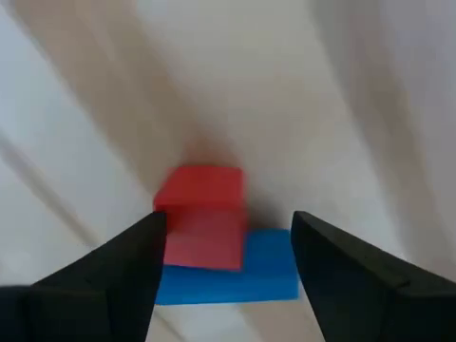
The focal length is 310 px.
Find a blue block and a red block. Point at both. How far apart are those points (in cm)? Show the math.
Blue block: pixel (259, 271), depth ≈ 11.6 cm
Red block: pixel (199, 214), depth ≈ 10.3 cm
Gap in the image plane ≈ 3.2 cm
Depth gap = 11.6 - 10.3 = 1.3 cm
Straight-line distance = sqrt(gap in the image plane^2 + depth gap^2) = sqrt(3.2^2 + 1.3^2) = 3.5 cm
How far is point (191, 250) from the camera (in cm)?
10.9
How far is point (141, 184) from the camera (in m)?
0.133
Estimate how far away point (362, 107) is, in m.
0.119
